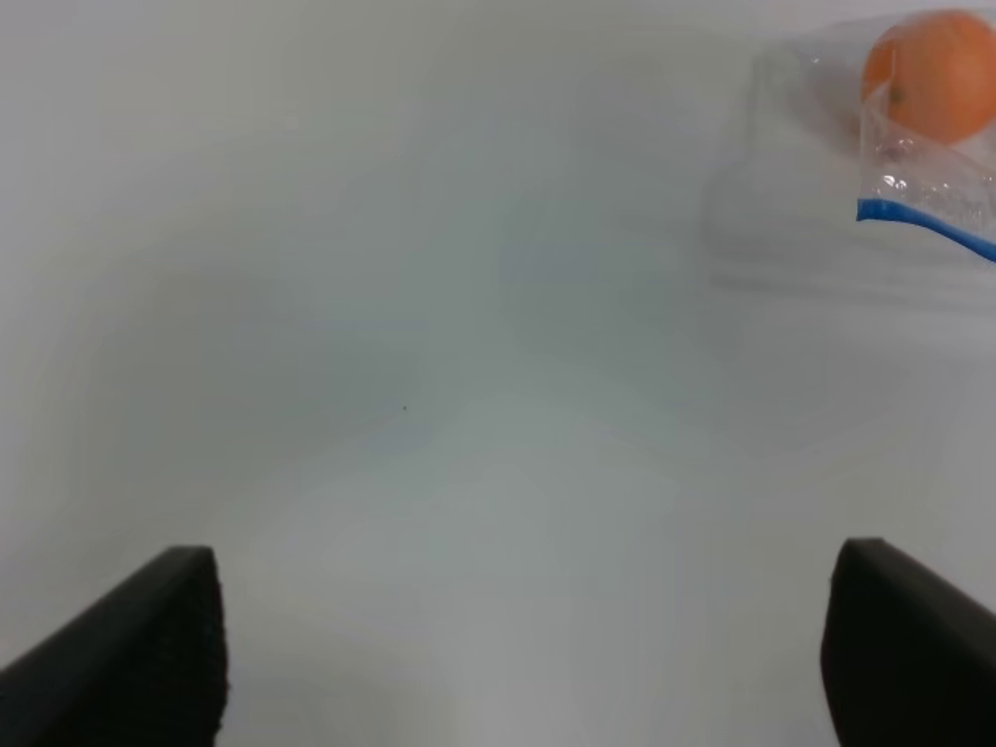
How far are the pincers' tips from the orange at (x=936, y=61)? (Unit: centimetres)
Distance from the claw tips to the orange at (x=936, y=61) is estimated at 42.1 cm.
